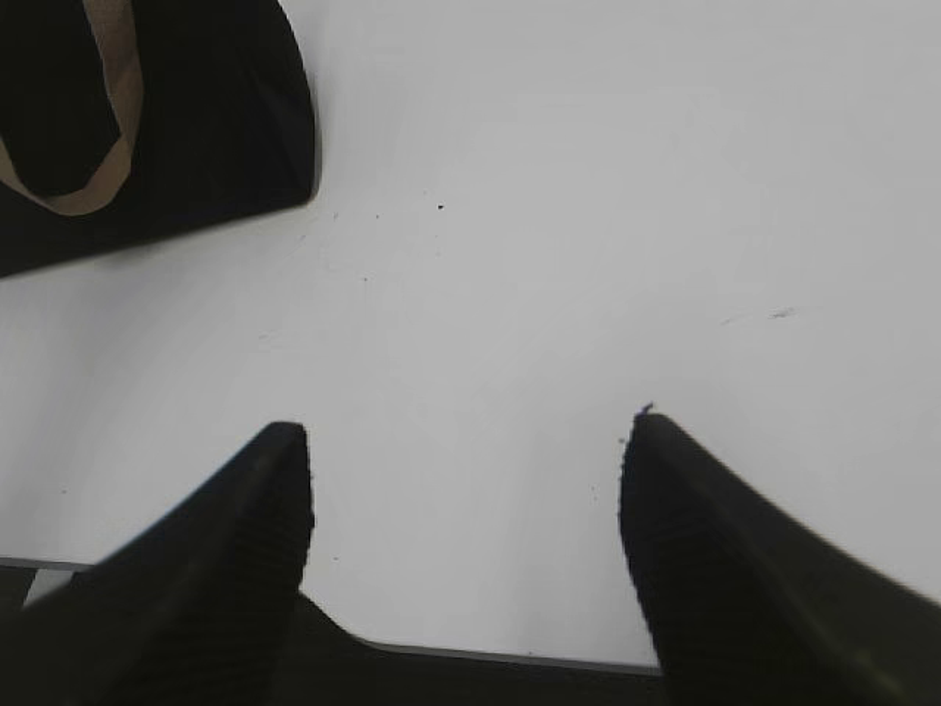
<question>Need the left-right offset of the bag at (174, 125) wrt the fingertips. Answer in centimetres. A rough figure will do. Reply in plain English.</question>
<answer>17 centimetres to the left or so.</answer>
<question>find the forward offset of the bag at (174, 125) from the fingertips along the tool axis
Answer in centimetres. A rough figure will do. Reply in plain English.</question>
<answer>Estimated 36 centimetres.</answer>
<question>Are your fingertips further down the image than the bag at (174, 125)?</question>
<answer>Yes.</answer>
